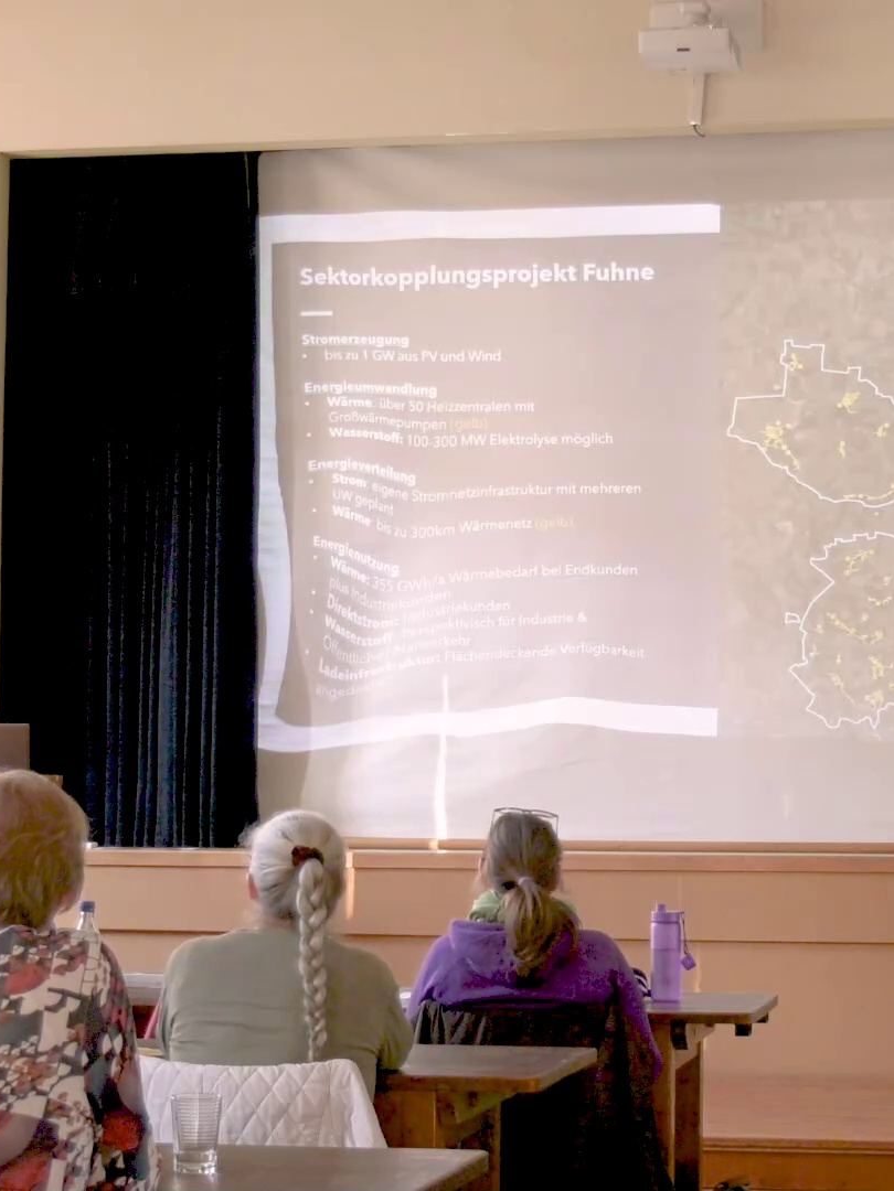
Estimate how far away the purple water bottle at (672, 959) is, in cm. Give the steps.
Edges: (665, 904), (665, 1003)
Actual span ≈ 22.3 cm
Span in the image = 1003 - 904 = 99 px
Focal length ≈ 2030 px
Depth = focal length · actual span / span in the image = 2030 · 22.3 / 99 = 457.3 cm
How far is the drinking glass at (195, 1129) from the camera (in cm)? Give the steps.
Edges: (195, 1092), (195, 1175)
Actual span ≈ 10.6 cm
Span in the image = 1175 - 1092 = 83 px
Depth = focal length · actual span / span in the image = 2030 · 10.6 / 83 = 259.3 cm
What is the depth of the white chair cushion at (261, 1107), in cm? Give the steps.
Edges: (144, 1099), (373, 1104)
Actual span ≈ 35.5 cm
Span in the image = √((373 - 144)² + (1104 - 1099)²) = 229 px
Depth = focal length · actual span / span in the image = 2030 · 35.5 / 229 = 314.7 cm
